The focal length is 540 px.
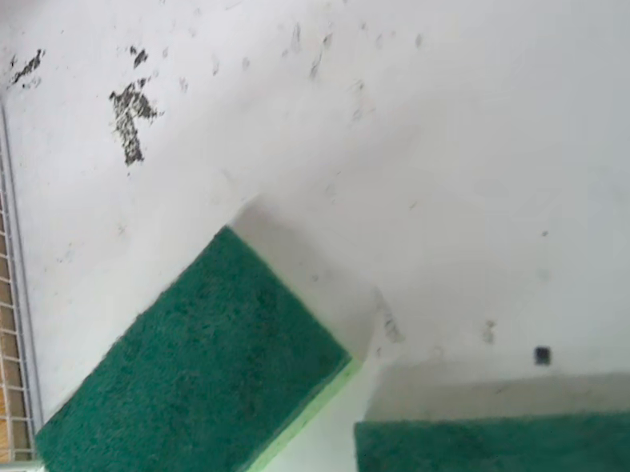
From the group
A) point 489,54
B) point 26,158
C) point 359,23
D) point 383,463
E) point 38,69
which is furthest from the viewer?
point 38,69

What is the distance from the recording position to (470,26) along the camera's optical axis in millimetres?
237

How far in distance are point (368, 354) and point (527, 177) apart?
0.270ft

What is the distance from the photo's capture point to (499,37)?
9.15 inches

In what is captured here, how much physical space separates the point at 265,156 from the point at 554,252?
117 millimetres

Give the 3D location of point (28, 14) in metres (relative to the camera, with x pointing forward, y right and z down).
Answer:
(0.318, -0.181, -0.131)

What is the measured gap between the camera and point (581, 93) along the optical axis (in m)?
0.216

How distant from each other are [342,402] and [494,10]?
16.0cm

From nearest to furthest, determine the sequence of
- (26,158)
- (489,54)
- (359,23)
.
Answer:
(489,54) < (359,23) < (26,158)

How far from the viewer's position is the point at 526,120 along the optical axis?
0.218 meters

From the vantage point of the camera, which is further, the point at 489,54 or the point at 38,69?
the point at 38,69

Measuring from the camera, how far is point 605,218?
0.199 metres

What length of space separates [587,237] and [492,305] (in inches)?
1.45

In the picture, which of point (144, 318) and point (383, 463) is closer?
point (383, 463)

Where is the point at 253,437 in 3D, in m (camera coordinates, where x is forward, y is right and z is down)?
(0.179, -0.022, 0.064)

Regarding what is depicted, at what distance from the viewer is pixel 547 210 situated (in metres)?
0.204

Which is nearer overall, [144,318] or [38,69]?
[144,318]

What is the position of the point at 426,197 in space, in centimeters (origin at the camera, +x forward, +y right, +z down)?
(21.7, 4.0, -1.3)

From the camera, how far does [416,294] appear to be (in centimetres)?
20.4

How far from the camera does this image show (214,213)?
237 millimetres

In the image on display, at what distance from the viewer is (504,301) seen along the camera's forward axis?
0.197 metres

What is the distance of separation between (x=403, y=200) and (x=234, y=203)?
7.1 centimetres

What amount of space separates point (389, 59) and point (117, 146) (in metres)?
0.136
